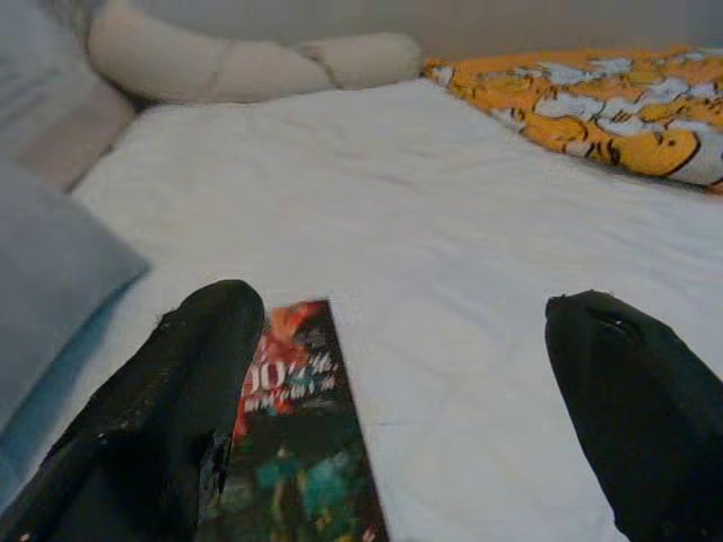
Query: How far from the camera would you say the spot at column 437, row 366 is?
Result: It's roughly 36.2 cm from the lens.
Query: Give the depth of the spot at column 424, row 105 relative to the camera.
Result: It's 93.5 cm away.
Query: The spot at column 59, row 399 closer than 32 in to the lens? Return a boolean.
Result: true
